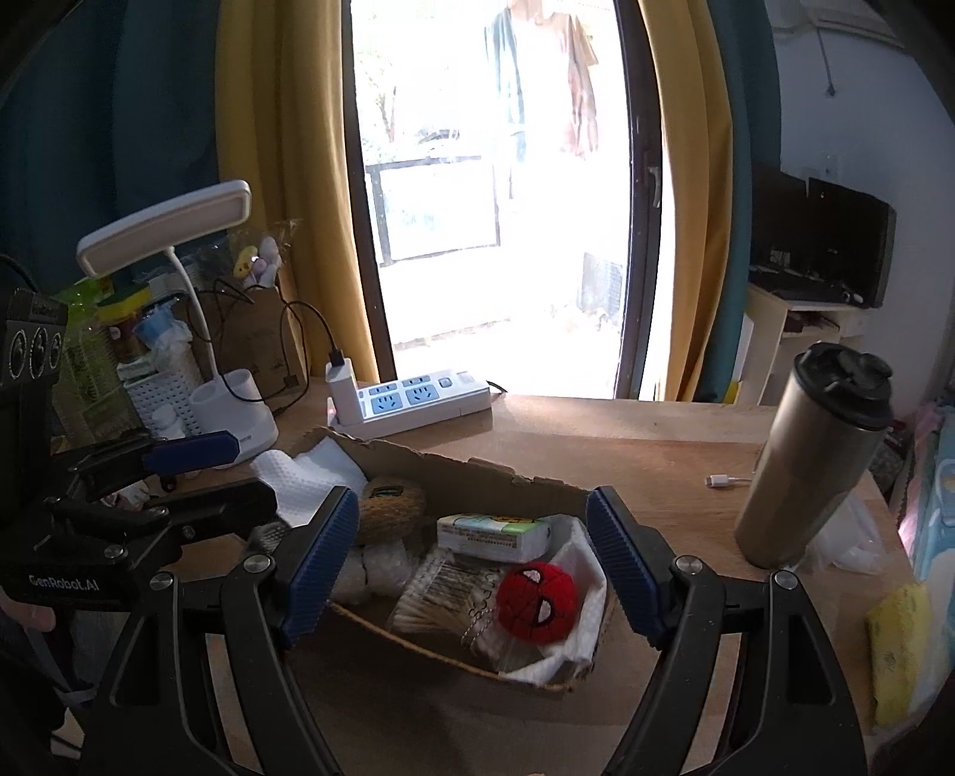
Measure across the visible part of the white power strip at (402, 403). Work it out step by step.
Real span ≈ 16.9 cm
Edge pixels: (329, 398), (481, 410)
Span in pixels = √((481 − 329)² + (410 − 398)²) = 152 px
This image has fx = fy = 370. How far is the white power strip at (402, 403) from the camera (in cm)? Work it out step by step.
Distance from the camera = focal length × real span / span in pixels = 370 × 16.9 / 152 = 41.1 cm
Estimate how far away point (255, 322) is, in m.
0.412
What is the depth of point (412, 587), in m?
0.210
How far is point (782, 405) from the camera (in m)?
0.178
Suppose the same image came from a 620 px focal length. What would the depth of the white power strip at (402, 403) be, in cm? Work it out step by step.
Distance from the camera = focal length × real span / span in pixels = 620 × 16.9 / 152 = 68.9 cm
